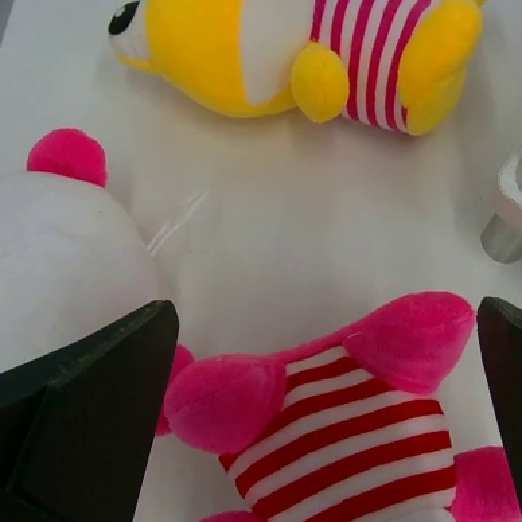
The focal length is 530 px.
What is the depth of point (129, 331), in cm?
11.7
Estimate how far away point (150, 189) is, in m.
0.290
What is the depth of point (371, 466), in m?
0.170
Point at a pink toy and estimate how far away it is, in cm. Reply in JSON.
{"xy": [328, 433], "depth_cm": 17.7}
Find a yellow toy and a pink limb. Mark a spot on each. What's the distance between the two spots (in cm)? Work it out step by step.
Yellow toy: pixel (248, 23), depth ≈ 24.3 cm
Pink limb: pixel (412, 339), depth ≈ 18.2 cm
Difference across the image ≈ 15.1 cm
Depth difference = 24.3 - 18.2 = 6.1 cm
Straight-line distance = √(difference across the image² + depth difference²) = √(15.1² + 6.1²) = 16.3 cm
